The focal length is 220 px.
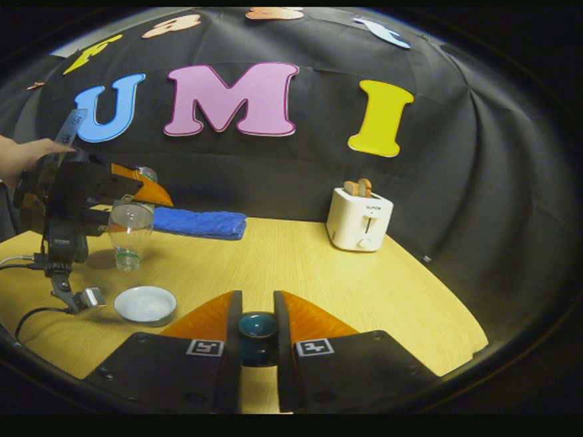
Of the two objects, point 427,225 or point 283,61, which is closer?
point 283,61

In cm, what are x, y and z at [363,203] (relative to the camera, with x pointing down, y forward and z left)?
(-3.7, 46.8, -16.7)

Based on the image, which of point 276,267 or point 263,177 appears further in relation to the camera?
point 263,177

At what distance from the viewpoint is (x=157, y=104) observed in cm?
47.4

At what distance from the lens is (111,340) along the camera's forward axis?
15.2 centimetres

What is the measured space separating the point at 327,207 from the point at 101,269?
665 millimetres

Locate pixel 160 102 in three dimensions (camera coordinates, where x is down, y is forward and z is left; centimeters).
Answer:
(-41.7, 47.2, 38.7)

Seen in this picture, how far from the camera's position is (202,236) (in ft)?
1.75

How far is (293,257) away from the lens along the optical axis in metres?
0.49

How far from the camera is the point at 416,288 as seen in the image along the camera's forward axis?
1.227 feet

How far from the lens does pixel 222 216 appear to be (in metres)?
0.64

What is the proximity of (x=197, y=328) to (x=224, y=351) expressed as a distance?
0.03 m

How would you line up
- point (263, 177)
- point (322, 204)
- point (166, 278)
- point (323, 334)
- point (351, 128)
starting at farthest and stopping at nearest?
point (322, 204), point (263, 177), point (351, 128), point (166, 278), point (323, 334)

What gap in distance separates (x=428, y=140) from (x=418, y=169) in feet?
0.38

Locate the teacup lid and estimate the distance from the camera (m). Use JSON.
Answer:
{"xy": [257, 327], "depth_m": 0.100}

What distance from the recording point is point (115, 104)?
1.417 feet

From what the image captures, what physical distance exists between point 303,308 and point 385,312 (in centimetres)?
27.2

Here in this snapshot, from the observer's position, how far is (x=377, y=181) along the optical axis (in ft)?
2.06
